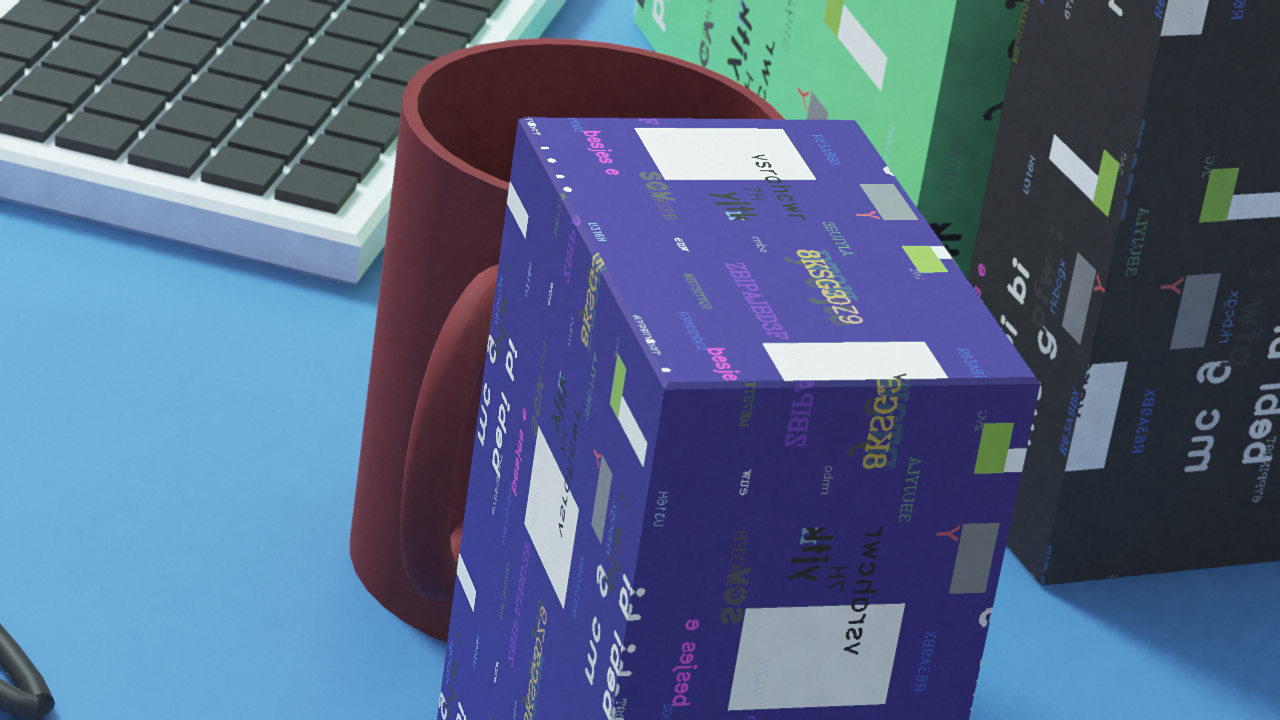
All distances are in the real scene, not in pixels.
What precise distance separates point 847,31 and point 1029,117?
11.1 centimetres

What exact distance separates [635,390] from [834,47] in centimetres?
38.8

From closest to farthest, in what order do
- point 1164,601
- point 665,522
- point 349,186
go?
point 665,522, point 1164,601, point 349,186

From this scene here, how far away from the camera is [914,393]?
1.962 feet

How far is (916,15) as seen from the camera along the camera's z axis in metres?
0.93

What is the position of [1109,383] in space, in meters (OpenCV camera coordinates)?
(0.102, 0.005, 0.853)

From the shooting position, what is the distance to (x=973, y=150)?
927 mm

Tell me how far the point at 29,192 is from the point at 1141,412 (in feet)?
0.93

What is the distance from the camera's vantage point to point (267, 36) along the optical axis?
3.395 feet

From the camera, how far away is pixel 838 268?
2.056 ft

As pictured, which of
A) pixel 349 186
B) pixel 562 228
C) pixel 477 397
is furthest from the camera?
pixel 349 186

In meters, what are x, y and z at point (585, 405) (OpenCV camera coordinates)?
(-0.009, 0.007, 0.625)

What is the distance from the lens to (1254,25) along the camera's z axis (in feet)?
2.69

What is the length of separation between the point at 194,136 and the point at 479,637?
319 millimetres

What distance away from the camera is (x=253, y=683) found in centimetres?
80.0

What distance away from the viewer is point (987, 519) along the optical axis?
2.013ft

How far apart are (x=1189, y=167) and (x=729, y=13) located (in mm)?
237

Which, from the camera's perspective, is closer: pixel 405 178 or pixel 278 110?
pixel 405 178

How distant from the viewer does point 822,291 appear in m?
0.62

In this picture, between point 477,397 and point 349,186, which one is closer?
point 477,397

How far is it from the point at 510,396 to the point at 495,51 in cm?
17.9

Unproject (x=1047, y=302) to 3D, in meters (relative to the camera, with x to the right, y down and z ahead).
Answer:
(0.089, -0.013, 0.863)
